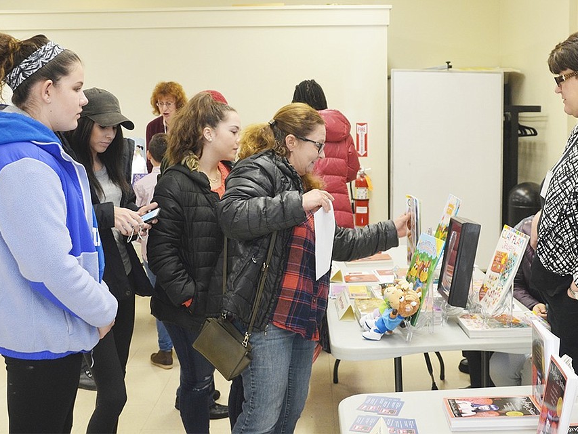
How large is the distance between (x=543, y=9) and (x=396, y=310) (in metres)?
3.92

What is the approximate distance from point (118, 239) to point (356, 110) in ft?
11.6

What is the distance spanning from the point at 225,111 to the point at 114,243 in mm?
635

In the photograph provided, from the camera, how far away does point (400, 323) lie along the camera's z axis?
89.4 inches

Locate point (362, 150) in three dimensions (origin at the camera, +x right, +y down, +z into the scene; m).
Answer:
(0.63, -0.56, 5.68)

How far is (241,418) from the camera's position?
2.16 metres

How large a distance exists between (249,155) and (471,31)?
4.84m

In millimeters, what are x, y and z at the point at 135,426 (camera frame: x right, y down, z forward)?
(-737, 1010, 3271)

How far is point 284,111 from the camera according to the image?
2219 mm

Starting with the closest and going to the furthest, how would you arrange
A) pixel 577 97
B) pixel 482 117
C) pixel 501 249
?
pixel 577 97
pixel 501 249
pixel 482 117

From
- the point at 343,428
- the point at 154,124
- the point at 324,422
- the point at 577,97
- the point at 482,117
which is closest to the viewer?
the point at 343,428

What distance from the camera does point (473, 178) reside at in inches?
221

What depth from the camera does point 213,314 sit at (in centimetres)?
248

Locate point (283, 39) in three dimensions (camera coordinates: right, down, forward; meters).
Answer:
(-0.04, -1.49, 5.65)

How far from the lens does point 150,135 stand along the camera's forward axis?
4.67m

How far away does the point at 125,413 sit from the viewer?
11.3ft

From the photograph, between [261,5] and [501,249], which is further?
[261,5]

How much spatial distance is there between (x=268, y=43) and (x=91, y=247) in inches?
166

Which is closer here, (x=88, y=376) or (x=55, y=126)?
(x=55, y=126)

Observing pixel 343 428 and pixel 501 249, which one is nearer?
pixel 343 428

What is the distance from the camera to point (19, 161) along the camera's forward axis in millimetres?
1561

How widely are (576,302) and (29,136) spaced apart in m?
1.56

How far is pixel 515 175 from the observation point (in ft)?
18.9
